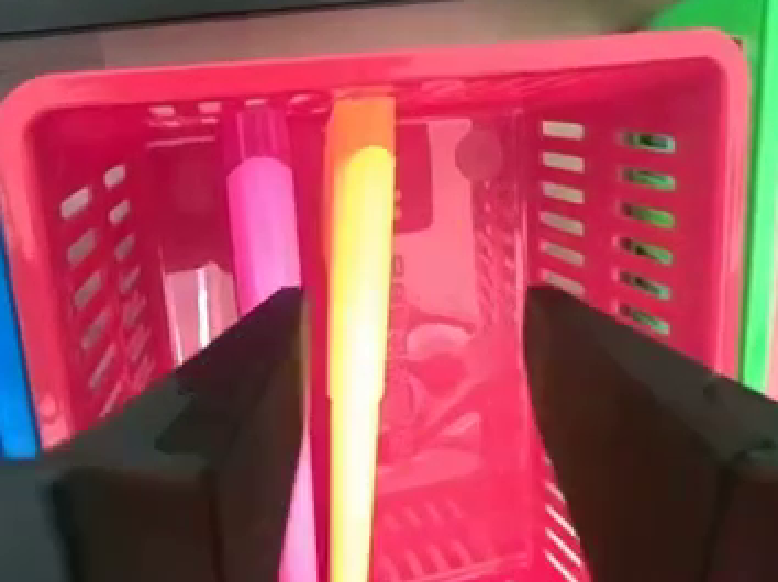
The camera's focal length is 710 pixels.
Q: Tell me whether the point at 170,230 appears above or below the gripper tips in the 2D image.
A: Above.
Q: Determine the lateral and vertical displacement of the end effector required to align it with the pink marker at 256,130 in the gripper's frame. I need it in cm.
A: Left: 2.6 cm, up: 2.7 cm.
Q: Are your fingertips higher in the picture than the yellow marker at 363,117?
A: No.
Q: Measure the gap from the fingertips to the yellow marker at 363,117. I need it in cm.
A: Approximately 3.3 cm.
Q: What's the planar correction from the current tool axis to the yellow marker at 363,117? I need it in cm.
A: Left: 0.9 cm, up: 3.0 cm.
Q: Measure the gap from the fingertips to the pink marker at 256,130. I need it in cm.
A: Approximately 4.0 cm.
